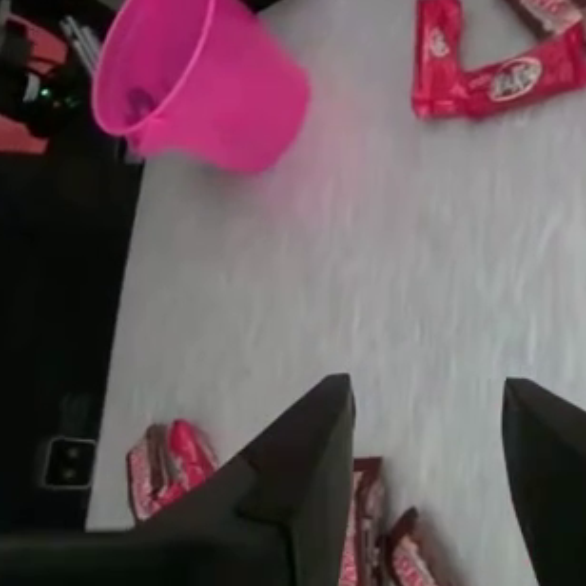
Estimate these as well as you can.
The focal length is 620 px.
1. Which way do you tap the brown candy bar @ (413,560), left or right in this view, to close the gap between it and the bright red candy bar @ (548,71)?
1) left
2) right
2
2. If you cropped inward from the right edge of this photo, which would be cut off first, the bright red candy bar @ (548,71) or the brown candy bar @ (413,560)?
1) the brown candy bar
2) the bright red candy bar
2
